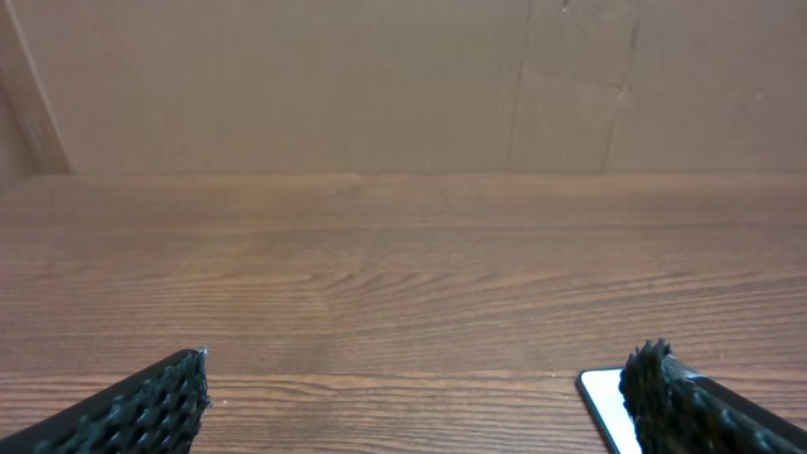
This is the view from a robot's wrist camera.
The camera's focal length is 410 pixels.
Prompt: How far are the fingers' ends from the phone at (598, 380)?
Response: The gap is 24.3 cm.

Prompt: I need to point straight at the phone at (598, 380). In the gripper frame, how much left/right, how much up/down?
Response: The gripper should go 13.5 cm to the right and 14.8 cm down.

